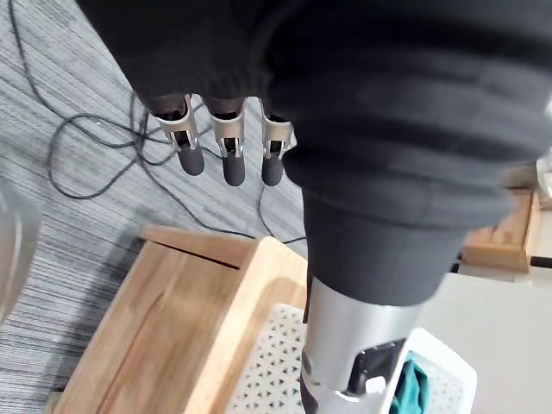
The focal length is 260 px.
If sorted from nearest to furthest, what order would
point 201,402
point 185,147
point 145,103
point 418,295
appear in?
1. point 418,295
2. point 145,103
3. point 185,147
4. point 201,402

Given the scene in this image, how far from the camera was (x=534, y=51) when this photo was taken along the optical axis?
3.5 cm

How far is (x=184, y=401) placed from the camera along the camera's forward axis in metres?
0.225

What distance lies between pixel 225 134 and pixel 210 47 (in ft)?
0.283

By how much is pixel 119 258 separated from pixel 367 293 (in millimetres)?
510

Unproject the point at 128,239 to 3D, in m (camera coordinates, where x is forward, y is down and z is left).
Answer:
(0.476, 0.044, 0.280)

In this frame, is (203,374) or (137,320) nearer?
(203,374)

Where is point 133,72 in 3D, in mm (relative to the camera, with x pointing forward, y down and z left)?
(80, -44, 46)

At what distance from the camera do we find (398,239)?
60 mm

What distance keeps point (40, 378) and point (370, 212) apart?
58.5cm

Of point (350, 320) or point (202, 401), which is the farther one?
point (202, 401)

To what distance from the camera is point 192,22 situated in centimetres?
6.2

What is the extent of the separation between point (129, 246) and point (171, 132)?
0.413m

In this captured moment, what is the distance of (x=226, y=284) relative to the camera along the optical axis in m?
0.262

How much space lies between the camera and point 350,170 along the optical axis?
0.056 m

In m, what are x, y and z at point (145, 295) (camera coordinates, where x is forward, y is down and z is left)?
(0.383, 0.117, 0.202)

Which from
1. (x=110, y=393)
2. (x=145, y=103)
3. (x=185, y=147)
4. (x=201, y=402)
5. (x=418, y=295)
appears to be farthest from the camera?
(x=110, y=393)

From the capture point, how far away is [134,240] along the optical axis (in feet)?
1.584

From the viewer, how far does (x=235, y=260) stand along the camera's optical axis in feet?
0.895

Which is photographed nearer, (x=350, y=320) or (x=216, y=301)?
(x=350, y=320)

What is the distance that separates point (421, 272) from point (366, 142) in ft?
0.124

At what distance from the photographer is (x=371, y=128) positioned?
52mm

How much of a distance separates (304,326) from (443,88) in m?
0.197
